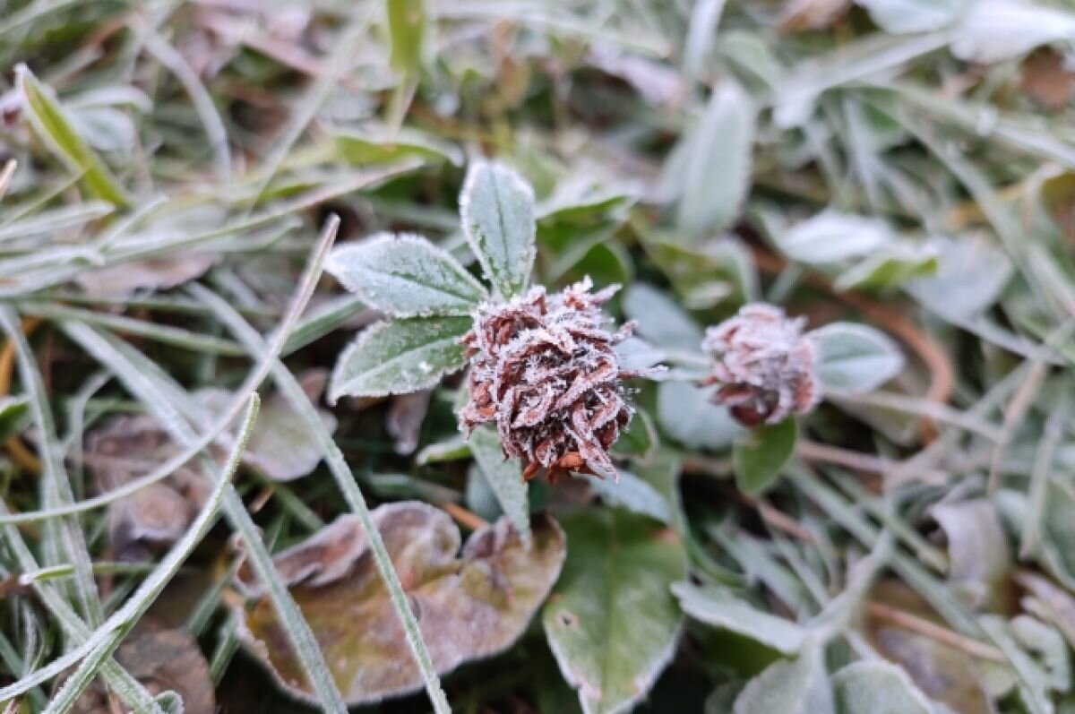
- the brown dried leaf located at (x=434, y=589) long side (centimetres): 4.1
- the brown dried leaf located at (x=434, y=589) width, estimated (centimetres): 2.3
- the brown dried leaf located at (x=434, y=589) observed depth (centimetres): 15.2
